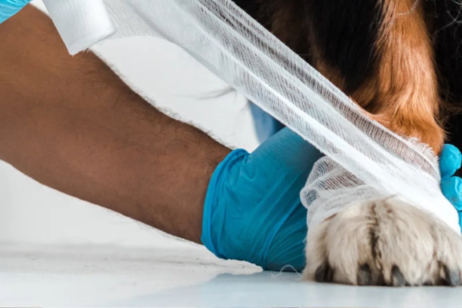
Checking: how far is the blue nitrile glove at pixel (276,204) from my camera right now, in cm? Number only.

73.7

